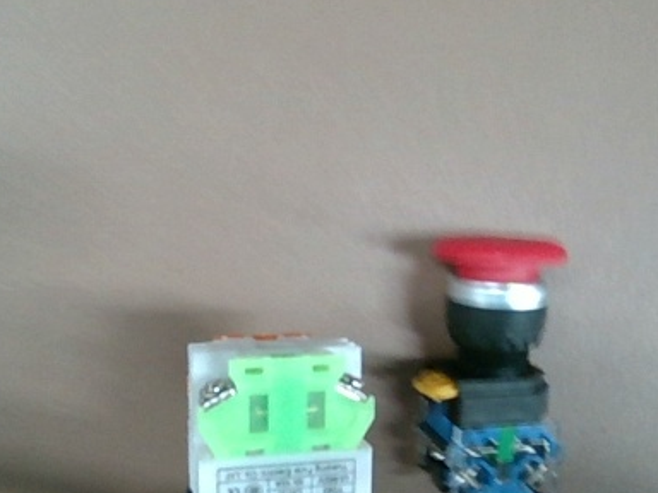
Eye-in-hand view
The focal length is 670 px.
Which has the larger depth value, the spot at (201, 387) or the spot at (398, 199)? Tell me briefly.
The spot at (398, 199) is the more distant one.

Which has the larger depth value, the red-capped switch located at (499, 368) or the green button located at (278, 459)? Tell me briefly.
The red-capped switch is the more distant one.

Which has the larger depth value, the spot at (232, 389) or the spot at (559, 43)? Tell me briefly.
The spot at (559, 43) is the more distant one.

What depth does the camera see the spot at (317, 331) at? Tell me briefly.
Around 20.0 centimetres.

